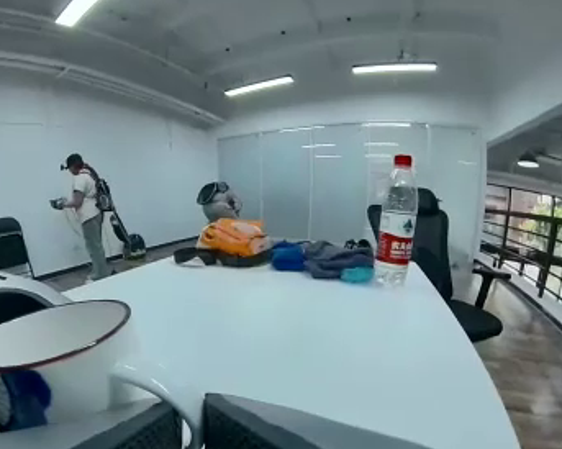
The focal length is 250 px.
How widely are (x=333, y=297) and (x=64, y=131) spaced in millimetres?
4301

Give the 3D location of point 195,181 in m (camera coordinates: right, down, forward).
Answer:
(-1.918, -1.065, 5.603)

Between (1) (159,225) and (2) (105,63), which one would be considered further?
(1) (159,225)

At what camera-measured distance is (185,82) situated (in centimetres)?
463.8

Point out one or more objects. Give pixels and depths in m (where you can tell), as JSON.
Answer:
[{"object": "orange bag", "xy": [235, 238], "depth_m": 0.557}, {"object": "person", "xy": [82, 212]}, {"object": "water bottle", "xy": [395, 218]}]

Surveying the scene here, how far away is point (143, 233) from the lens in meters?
4.23

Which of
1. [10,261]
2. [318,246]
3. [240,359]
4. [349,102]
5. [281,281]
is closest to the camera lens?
[240,359]

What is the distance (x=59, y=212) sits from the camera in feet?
8.89

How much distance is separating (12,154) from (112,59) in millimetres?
2121

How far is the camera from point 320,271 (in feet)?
1.56

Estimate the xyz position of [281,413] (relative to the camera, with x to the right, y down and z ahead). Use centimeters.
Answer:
(0.5, 7.0, 7.9)

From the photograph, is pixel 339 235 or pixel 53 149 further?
pixel 339 235

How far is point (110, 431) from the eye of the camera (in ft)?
0.16

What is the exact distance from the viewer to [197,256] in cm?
55.5

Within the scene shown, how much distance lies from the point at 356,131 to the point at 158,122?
152.62 inches

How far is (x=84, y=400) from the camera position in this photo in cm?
5.9

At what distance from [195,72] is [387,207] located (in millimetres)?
5646

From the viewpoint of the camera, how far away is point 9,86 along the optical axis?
192.9 centimetres
